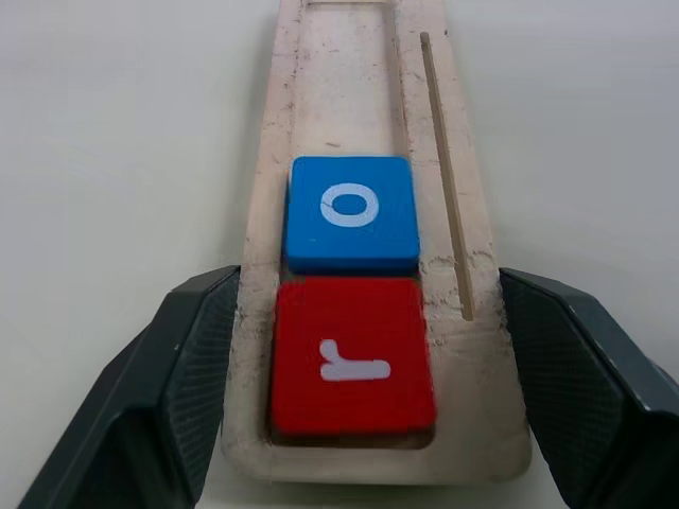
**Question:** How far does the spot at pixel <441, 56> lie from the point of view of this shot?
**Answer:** Estimated at 14.0cm.

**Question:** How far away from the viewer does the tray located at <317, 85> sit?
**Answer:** 14.0cm.

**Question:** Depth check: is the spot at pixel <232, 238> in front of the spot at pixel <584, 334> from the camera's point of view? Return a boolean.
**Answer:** False

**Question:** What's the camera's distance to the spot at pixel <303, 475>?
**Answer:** Looks like 7.9cm.

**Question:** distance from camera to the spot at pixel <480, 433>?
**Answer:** 8.2cm or so.

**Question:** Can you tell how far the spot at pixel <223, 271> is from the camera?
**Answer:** Approximately 9.4cm.

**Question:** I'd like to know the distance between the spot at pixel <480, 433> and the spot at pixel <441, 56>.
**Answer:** Around 11.9cm, point to point.

